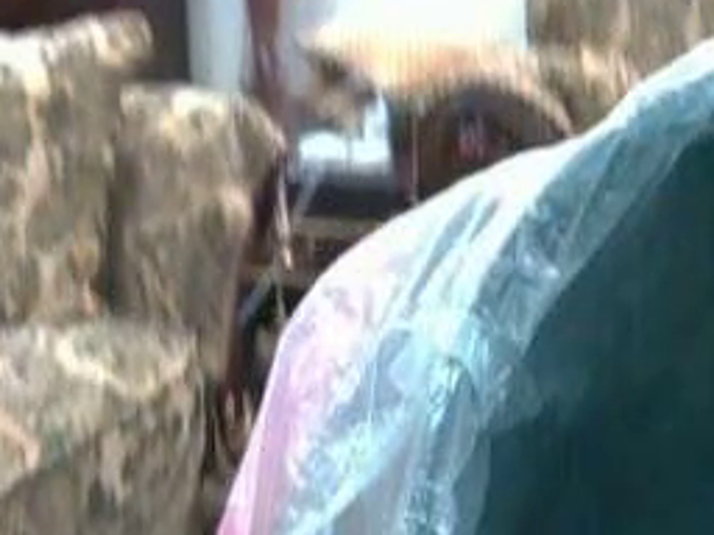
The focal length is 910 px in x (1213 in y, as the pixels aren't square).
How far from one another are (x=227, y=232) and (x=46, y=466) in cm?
45.6

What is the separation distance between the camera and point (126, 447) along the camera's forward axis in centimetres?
108.6

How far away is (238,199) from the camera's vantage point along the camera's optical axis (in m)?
1.36

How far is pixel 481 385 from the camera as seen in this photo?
17.5 centimetres

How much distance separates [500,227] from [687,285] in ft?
0.24

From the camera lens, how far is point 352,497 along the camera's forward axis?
18.5 cm

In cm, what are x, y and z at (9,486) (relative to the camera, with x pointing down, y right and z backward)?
(17.0, -35.9, -92.4)

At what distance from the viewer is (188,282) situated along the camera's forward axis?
1344mm

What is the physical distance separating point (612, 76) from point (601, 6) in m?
0.41

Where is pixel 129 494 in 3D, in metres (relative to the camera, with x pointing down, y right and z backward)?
(0.207, -0.278, -1.092)

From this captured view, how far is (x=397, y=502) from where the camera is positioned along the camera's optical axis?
18.0cm

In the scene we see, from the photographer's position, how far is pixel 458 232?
0.20m

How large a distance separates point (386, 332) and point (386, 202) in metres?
1.66

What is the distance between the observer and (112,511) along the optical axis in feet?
3.49

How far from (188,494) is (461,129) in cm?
78.2

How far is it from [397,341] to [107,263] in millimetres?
1226

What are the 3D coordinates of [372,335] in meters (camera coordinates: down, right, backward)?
(0.012, 0.003, -0.207)

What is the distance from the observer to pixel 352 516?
185mm
